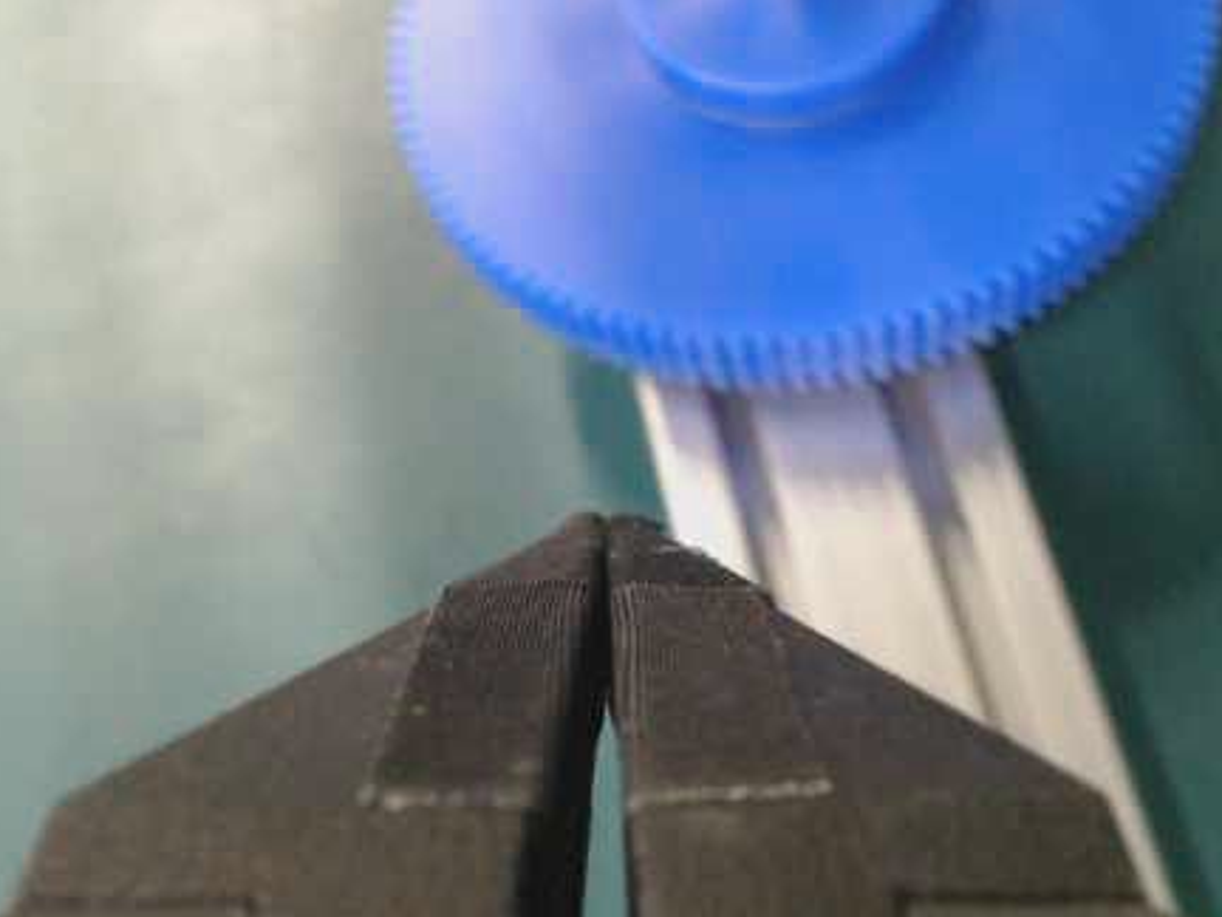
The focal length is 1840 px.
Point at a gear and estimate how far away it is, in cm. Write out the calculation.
Location: (742, 171)
Edge pixels: (394, 99), (1206, 99)
Span in the image = 1206 - 394 = 812 px
True span ≈ 13.9 cm
Distance = focal length × true span / span in the image = 1840 × 13.9 / 812 = 31.5 cm
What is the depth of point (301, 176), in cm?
39.0
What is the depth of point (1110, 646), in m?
0.311
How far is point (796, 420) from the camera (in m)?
0.316
